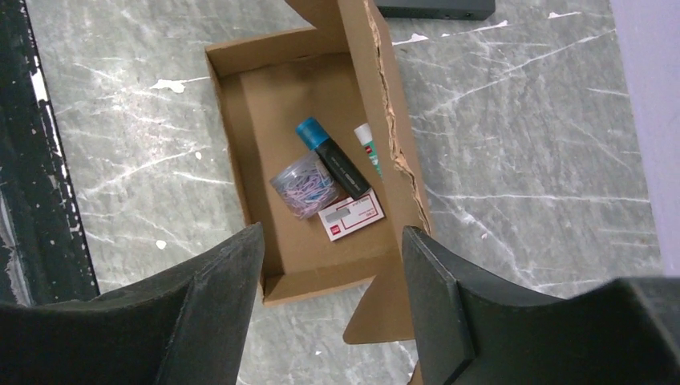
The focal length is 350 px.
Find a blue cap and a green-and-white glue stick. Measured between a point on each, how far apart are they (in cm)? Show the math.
Blue cap: at (313, 134), depth ≈ 39.0 cm
Green-and-white glue stick: at (362, 135), depth ≈ 40.8 cm
Difference in the image plane ≈ 5.6 cm
Depth difference = 40.8 - 39.0 = 1.8 cm
Straight-line distance = √(difference in the image plane² + depth difference²) = √(5.6² + 1.8²) = 5.9 cm
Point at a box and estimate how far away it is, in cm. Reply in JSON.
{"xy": [293, 75], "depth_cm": 40.5}
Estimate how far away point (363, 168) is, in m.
0.417
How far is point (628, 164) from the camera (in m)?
0.475
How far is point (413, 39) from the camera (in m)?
0.428
